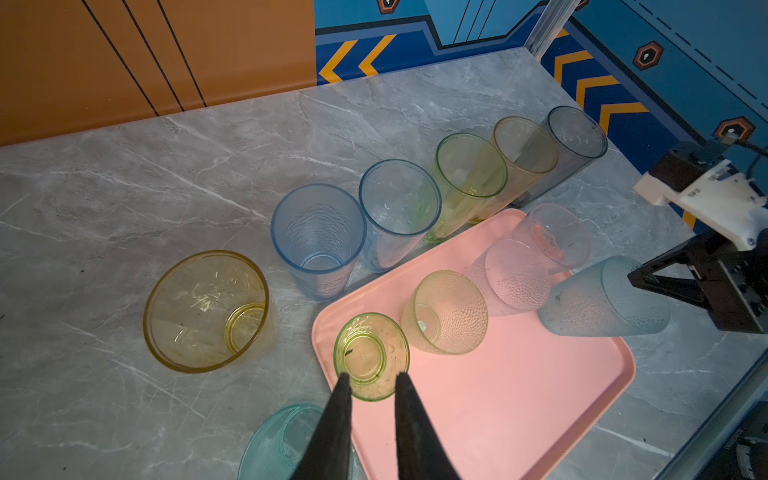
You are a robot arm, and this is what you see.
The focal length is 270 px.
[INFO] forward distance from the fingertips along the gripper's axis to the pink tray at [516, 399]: 6 inches
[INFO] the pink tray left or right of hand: right
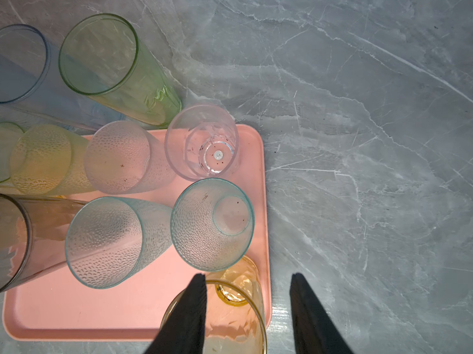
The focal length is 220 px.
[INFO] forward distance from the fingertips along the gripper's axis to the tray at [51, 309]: 5 inches
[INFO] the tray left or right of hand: left
